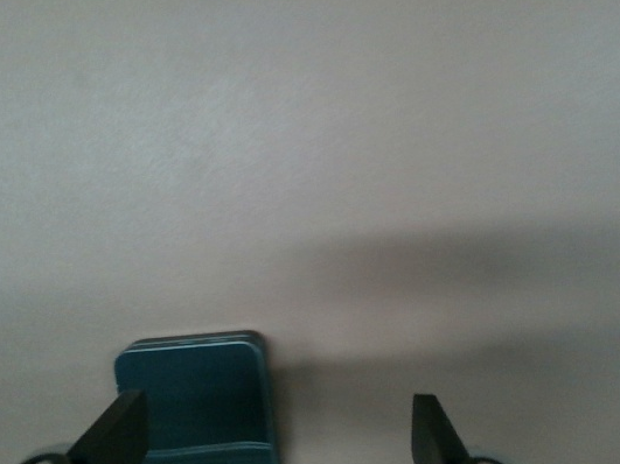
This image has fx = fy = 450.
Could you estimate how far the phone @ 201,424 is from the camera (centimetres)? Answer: 21.2 cm.
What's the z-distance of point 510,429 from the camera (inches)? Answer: 8.6 in.
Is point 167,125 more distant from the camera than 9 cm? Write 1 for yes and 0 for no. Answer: 1
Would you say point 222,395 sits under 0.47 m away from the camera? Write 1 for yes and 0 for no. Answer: 1
